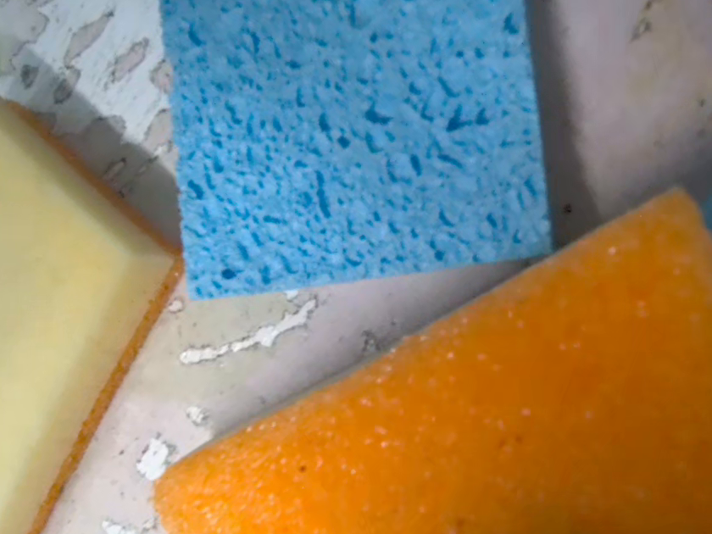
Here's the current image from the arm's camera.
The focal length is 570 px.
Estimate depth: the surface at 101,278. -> 13 centimeters
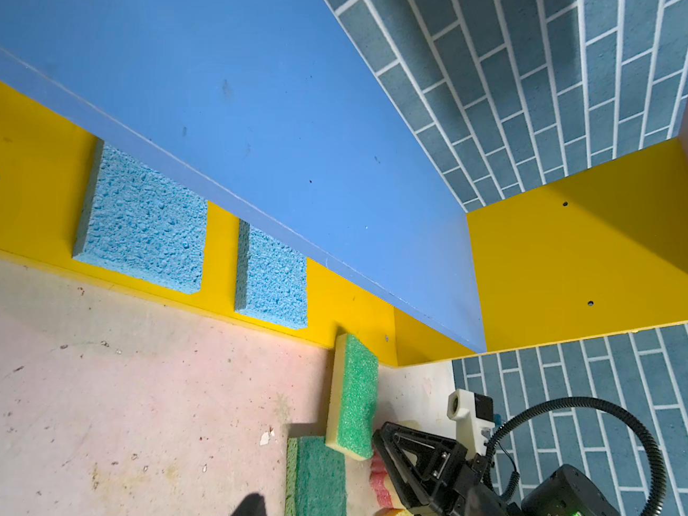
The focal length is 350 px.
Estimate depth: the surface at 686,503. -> 51 centimeters
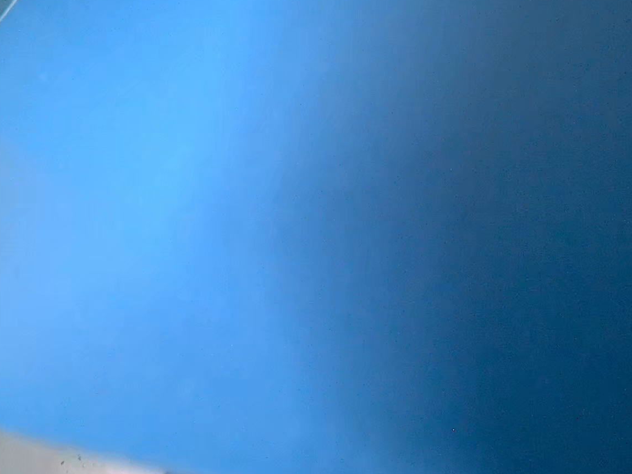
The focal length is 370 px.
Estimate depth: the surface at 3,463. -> 30 centimeters
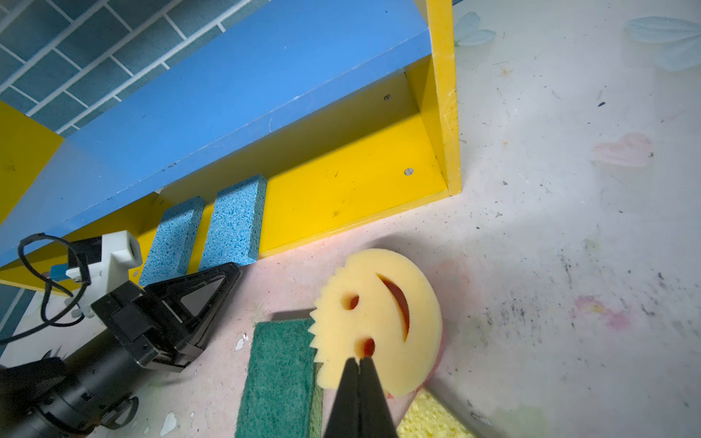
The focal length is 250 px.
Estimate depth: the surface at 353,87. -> 15 centimeters
